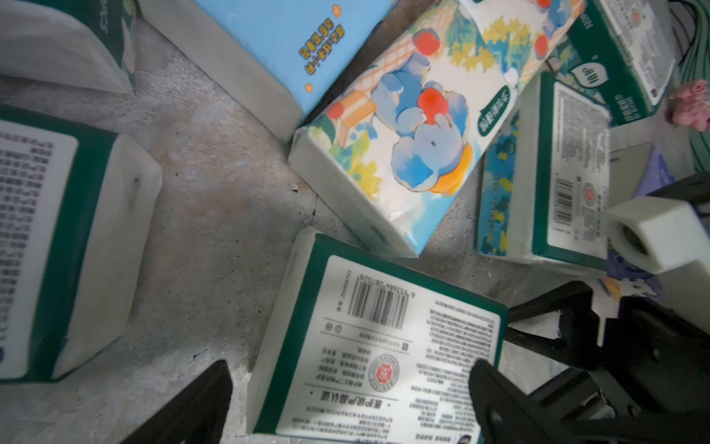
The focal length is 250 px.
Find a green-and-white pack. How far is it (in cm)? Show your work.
Position in the image: (80, 179)
Edge pixels: (80, 124), (80, 363)
Size in pixels = 363 - 124 = 239 px
Actual size: about 8.5 cm
Depth = focal length * actual size / size in pixels = 250 * 8.5 / 239 = 8.9 cm
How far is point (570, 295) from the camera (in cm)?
19.9
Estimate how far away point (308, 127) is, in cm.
12.5
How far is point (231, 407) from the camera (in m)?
0.153
